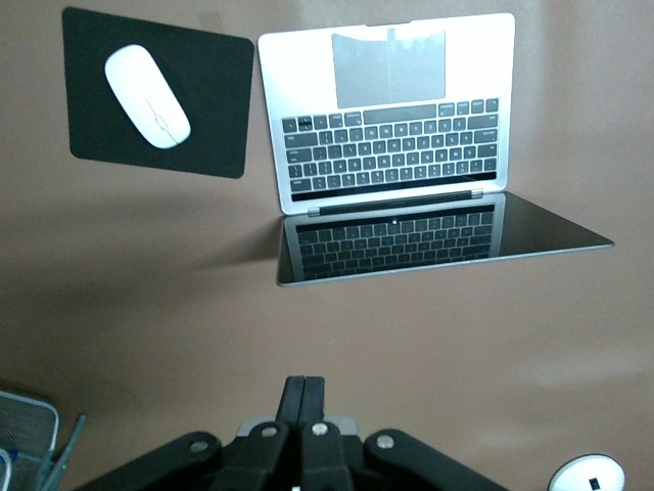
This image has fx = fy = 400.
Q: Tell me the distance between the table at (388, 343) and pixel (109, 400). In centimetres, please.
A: 42.5 centimeters
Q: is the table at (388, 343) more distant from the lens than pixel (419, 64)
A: yep
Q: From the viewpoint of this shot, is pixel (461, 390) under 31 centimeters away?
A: nope
